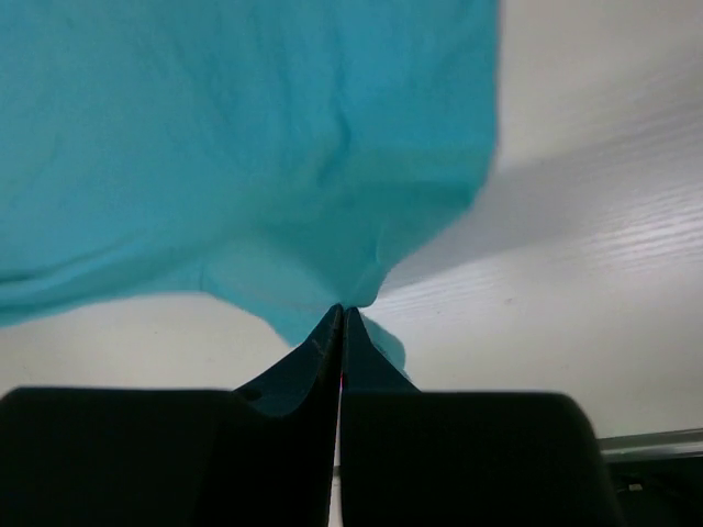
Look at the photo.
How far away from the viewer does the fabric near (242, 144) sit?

about 27.9 cm

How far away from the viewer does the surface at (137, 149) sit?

about 30.1 cm

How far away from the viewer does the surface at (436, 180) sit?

about 25.5 cm

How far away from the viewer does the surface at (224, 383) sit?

about 37.8 cm

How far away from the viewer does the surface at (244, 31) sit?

about 24.9 cm

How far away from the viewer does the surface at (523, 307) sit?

about 27.7 cm

